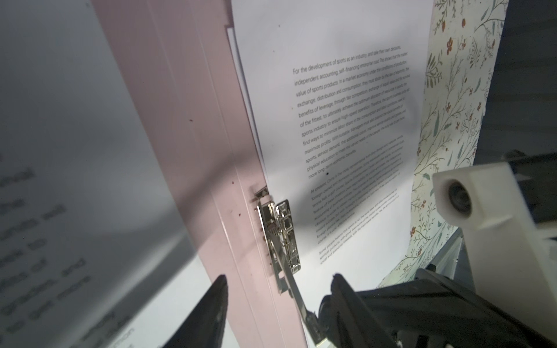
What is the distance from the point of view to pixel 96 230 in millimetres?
89

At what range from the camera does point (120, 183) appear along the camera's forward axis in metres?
0.089

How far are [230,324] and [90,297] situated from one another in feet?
0.294

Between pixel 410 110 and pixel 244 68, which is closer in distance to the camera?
pixel 244 68

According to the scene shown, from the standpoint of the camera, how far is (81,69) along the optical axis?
7.5cm

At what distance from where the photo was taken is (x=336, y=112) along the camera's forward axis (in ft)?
0.510

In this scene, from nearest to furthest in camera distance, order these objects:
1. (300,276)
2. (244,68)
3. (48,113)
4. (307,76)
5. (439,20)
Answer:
(48,113) → (244,68) → (307,76) → (300,276) → (439,20)

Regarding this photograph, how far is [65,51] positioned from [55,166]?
40mm

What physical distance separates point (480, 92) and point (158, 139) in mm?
499

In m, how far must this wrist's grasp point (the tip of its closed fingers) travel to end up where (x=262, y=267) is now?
0.058

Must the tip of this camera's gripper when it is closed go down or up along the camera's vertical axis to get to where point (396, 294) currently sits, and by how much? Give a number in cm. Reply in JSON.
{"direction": "down", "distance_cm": 2.0}

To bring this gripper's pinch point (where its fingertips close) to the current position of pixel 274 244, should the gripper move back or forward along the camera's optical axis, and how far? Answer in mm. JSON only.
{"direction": "forward", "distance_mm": 50}

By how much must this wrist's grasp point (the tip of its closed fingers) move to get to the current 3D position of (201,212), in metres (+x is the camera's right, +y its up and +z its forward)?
(-0.044, 0.030, 0.020)

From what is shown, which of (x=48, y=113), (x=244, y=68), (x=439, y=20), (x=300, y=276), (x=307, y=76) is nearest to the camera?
(x=48, y=113)

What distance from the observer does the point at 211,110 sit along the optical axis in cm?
10.3

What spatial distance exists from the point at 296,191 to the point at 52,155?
5.03 inches

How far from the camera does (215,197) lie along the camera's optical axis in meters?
0.117

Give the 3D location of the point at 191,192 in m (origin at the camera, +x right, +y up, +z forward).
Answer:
(-0.048, -0.010, 0.108)

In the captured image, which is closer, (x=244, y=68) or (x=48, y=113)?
(x=48, y=113)

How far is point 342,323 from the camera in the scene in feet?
0.260

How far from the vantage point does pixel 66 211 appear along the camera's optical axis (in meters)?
0.081

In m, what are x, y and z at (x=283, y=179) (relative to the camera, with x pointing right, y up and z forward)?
(0.004, -0.003, 0.140)

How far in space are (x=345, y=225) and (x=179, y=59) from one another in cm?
18.5

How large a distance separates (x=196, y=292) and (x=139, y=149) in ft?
0.298

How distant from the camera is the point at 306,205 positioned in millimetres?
160

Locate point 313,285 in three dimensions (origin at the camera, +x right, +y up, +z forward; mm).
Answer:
(34, -102, 191)
